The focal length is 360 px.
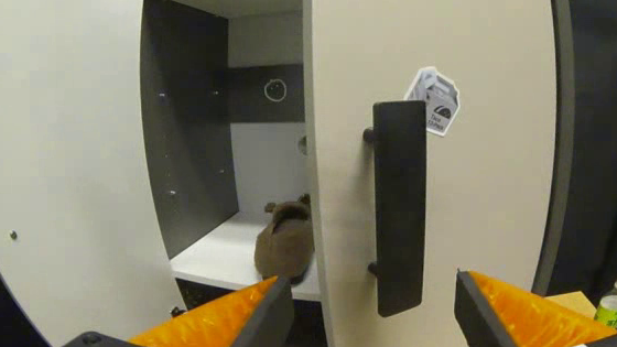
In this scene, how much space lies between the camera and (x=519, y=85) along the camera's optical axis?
26.7 cm

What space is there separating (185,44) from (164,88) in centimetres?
10.1

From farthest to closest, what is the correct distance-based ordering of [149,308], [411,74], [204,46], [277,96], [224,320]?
[277,96], [204,46], [149,308], [411,74], [224,320]

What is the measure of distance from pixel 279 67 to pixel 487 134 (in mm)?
473

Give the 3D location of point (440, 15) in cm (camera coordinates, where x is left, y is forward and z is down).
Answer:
(-10.1, 23.6, -13.9)

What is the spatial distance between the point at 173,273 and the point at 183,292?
4.7 cm

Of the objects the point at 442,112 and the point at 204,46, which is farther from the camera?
the point at 204,46

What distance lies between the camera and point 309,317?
0.64 meters

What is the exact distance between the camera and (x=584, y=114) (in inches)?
31.38

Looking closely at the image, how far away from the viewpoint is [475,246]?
302 millimetres

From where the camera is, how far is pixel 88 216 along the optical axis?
0.34 m

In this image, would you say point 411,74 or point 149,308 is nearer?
point 411,74

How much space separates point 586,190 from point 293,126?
36.82 inches

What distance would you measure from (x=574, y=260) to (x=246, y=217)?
1.08 m

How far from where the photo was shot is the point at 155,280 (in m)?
0.45

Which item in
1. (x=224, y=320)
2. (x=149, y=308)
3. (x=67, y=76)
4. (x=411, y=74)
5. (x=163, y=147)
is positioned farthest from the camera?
(x=163, y=147)

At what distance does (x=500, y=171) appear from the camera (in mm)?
287

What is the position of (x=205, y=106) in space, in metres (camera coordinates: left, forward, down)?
(0.185, 0.596, -0.128)

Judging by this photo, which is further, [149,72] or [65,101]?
[149,72]

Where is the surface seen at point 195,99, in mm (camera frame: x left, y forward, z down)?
(195, 564, -134)

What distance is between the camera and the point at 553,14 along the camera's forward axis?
25.2cm

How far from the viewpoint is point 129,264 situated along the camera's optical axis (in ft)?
1.30

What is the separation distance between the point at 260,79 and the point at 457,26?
0.48 m
